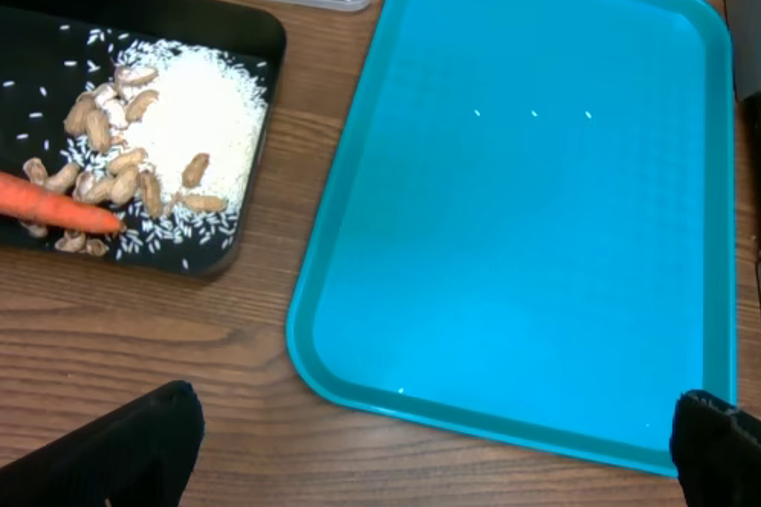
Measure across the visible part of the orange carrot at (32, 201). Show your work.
Actual span ≈ 2.2 cm
Edges: (26, 221), (38, 185)
Span in the image = √((38 − 26)² + (221 − 185)²) = 38 px
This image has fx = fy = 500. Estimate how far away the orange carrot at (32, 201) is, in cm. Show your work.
Distance = focal length × actual span / span in the image = 500 × 2.2 / 38 = 28.9 cm
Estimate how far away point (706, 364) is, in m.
0.350
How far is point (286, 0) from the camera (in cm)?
38.0
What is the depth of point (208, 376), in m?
0.295
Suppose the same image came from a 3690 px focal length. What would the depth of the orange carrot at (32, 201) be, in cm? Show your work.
Distance = focal length × actual span / span in the image = 3690 × 2.2 / 38 = 213.6 cm
